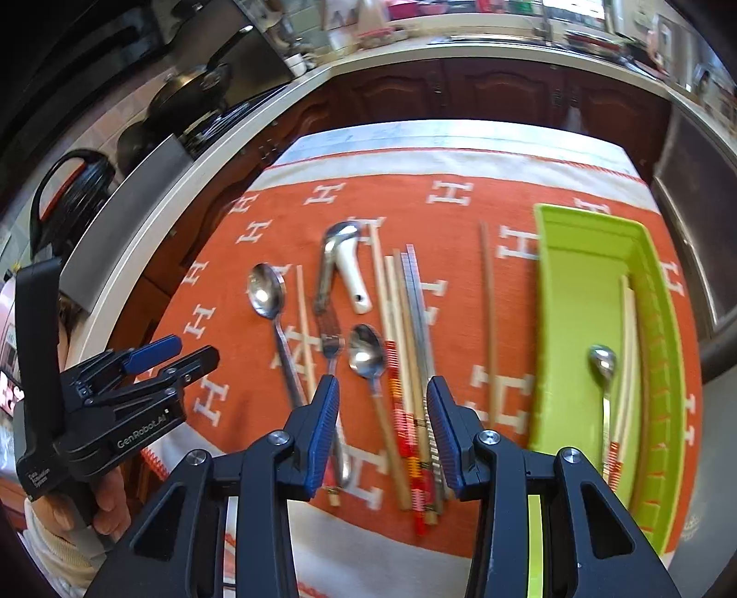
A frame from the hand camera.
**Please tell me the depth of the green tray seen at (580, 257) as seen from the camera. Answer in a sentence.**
Its depth is about 21.6 centimetres.

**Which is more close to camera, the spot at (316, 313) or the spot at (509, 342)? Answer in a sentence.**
The spot at (509, 342) is closer to the camera.

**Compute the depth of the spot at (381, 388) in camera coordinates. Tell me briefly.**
21.2 centimetres.

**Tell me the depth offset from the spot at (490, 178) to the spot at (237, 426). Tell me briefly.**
-7.3 centimetres, approximately.

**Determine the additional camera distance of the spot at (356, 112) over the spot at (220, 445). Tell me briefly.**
Looks like 56.0 centimetres.

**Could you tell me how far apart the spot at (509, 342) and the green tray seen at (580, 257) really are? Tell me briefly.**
Looks like 11.8 centimetres.

